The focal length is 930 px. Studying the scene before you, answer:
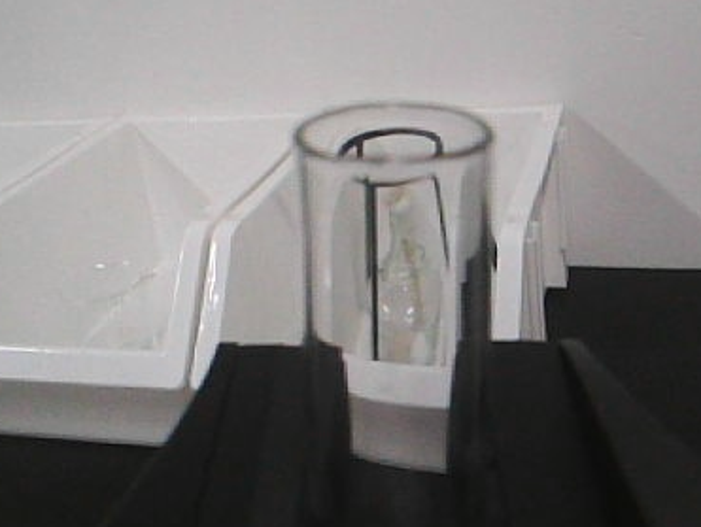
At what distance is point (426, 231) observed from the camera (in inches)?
4.49

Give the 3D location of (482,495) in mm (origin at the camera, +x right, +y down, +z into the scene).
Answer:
(13, 22, 91)

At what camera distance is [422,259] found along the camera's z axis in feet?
0.381

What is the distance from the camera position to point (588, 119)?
0.578 metres

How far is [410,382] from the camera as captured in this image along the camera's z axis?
1.183 feet

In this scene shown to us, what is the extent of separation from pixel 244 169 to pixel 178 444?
563mm

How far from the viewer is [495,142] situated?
0.583 metres

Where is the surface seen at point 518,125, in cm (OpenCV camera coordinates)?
(10.5, -8.6, 57.9)

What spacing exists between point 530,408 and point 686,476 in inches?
0.76

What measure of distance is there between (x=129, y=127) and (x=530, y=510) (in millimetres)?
611

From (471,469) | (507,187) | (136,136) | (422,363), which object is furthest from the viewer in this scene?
(136,136)

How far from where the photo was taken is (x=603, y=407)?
0.316 feet

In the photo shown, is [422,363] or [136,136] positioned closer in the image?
[422,363]

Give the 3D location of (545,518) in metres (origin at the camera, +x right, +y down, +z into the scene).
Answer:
(0.018, 0.023, 0.087)

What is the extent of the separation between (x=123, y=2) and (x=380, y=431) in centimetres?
39.9

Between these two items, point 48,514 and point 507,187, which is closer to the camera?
point 48,514

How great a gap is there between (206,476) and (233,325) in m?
0.374

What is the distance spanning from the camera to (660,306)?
1.849 ft

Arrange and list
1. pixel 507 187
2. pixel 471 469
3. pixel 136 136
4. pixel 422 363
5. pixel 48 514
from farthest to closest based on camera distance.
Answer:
pixel 136 136
pixel 507 187
pixel 48 514
pixel 422 363
pixel 471 469

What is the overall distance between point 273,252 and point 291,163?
0.063 m

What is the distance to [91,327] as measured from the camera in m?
0.618

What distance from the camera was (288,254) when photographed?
530 mm

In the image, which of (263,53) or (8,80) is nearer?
(263,53)
